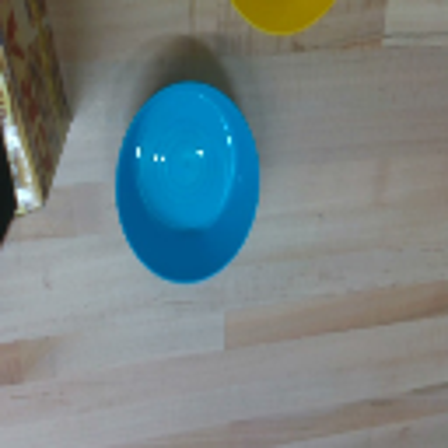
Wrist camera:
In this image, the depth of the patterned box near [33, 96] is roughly 27.6 centimeters.
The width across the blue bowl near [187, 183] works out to 12.4 centimeters.
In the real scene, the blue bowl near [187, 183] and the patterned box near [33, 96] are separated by 16.0 centimeters, point to point.
